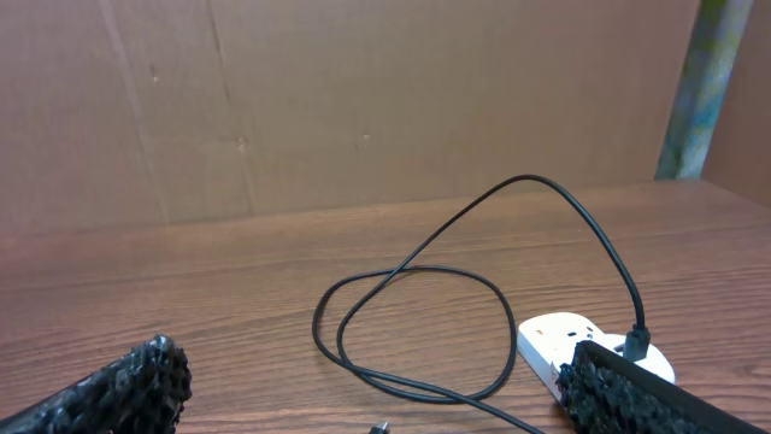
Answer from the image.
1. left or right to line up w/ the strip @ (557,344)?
Right.
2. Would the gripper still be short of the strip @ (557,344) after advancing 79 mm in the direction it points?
Yep.
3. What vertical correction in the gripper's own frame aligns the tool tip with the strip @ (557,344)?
Down 149 mm.
